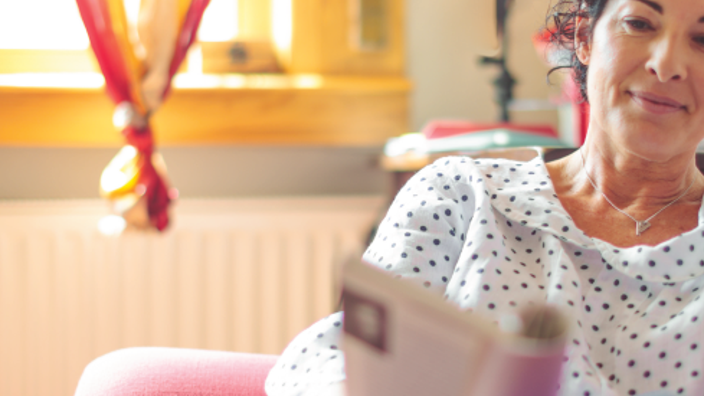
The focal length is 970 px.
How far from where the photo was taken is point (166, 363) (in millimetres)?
1254

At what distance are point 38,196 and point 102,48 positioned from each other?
376 millimetres

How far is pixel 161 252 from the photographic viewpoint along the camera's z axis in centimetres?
200

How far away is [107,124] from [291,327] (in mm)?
570

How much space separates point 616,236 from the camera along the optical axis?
1.15 m

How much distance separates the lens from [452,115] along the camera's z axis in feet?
7.56

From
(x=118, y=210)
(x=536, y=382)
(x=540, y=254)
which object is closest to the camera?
(x=536, y=382)

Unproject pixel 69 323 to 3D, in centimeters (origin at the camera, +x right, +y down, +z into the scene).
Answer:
(-57, 25, 196)

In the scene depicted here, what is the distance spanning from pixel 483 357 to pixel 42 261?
1511 mm

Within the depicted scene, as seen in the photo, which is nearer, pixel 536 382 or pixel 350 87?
pixel 536 382

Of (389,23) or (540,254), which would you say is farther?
(389,23)

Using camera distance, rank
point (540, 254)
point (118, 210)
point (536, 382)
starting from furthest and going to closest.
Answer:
1. point (118, 210)
2. point (540, 254)
3. point (536, 382)

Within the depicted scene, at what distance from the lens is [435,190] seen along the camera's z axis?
1.14 m

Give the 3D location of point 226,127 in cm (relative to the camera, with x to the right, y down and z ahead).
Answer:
(-26, -15, 204)

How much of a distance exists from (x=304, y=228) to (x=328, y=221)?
55 mm

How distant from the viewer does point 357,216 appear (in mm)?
2083

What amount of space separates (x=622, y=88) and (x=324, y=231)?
1018 millimetres

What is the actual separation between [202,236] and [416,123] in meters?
0.60

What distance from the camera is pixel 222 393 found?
122 centimetres

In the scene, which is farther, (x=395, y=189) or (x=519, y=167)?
(x=395, y=189)

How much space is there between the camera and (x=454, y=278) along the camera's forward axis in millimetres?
1068

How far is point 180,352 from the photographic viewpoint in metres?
1.30

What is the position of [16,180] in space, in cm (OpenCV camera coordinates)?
(-71, -4, 207)
